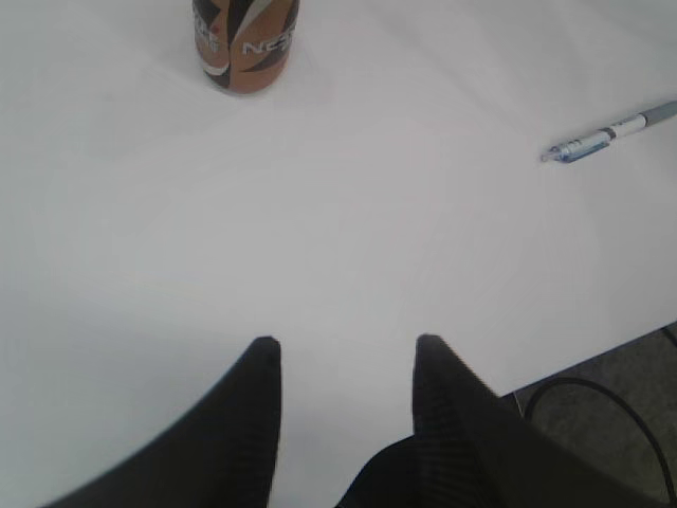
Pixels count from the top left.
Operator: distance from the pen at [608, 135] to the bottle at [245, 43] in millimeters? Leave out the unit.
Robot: 277
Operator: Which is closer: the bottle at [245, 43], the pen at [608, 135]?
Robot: bottle
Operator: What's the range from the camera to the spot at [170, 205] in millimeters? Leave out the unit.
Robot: 319
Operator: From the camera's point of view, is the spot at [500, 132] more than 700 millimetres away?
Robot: nope
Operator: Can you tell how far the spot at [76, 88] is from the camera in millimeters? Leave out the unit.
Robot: 319
